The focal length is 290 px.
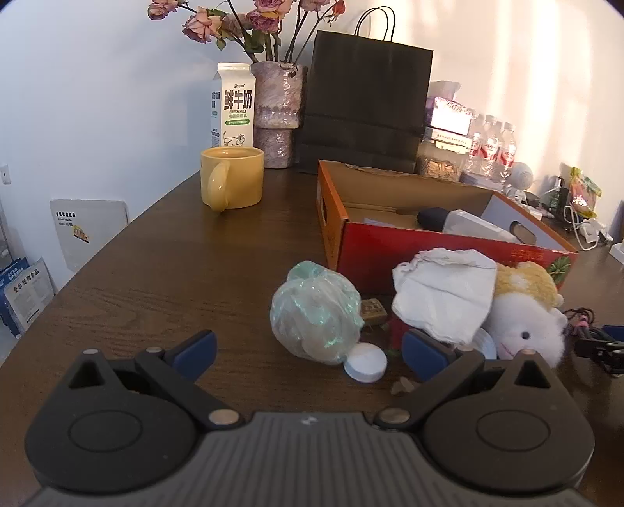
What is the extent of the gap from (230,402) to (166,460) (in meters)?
0.13

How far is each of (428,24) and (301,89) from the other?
1.286ft

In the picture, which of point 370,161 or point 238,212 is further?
point 370,161

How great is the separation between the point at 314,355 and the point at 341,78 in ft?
1.83

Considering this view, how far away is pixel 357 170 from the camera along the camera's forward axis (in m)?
0.43

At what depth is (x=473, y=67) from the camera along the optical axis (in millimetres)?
551

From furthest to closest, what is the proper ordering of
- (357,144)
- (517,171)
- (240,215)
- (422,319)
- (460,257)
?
(517,171) → (357,144) → (240,215) → (460,257) → (422,319)

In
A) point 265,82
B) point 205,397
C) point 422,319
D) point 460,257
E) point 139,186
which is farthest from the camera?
point 139,186

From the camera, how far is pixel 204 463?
42 mm

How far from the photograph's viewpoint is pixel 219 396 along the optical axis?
165 millimetres

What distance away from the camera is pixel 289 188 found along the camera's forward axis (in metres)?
0.52

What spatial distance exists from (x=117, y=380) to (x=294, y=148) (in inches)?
24.97

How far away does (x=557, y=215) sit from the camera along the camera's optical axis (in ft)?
2.18

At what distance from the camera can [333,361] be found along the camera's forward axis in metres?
0.18

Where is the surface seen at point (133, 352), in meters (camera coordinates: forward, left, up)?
(0.180, 0.132, -0.069)

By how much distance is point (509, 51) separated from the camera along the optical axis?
502 millimetres

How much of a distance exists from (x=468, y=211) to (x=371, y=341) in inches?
14.89

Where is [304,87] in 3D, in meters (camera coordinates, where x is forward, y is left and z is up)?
(0.549, 0.013, 0.371)

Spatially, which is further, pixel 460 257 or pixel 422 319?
pixel 460 257

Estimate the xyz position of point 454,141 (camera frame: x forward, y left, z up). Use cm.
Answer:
(52.4, -30.5, 25.1)

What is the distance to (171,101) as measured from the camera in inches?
25.18

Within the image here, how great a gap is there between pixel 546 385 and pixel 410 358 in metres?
0.07

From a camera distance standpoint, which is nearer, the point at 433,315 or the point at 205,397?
the point at 205,397
